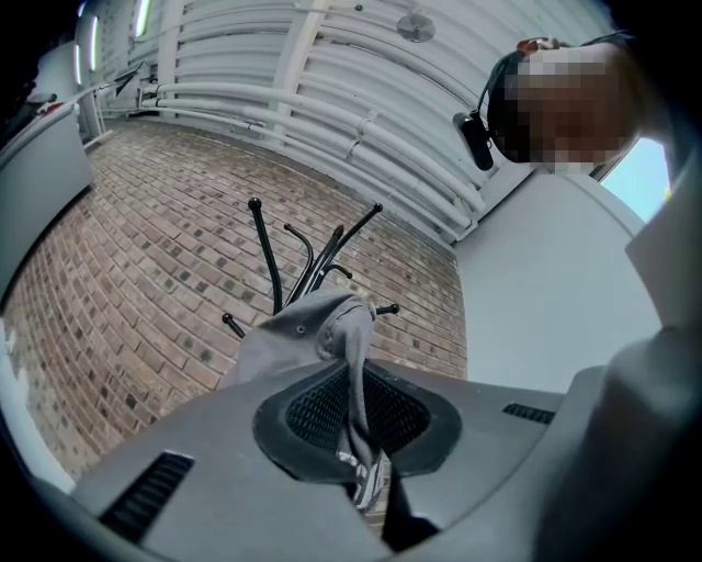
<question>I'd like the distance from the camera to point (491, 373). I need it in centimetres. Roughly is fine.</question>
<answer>About 64cm.</answer>
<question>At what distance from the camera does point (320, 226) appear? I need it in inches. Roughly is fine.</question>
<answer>I'd estimate 33in.</answer>
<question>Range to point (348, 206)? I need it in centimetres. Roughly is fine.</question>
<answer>Roughly 103cm.</answer>
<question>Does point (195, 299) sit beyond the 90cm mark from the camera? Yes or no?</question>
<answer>no</answer>
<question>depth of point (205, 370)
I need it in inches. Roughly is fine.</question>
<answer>It's roughly 14in from the lens.</answer>
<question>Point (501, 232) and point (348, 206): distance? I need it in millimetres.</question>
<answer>Estimated: 1178mm.</answer>
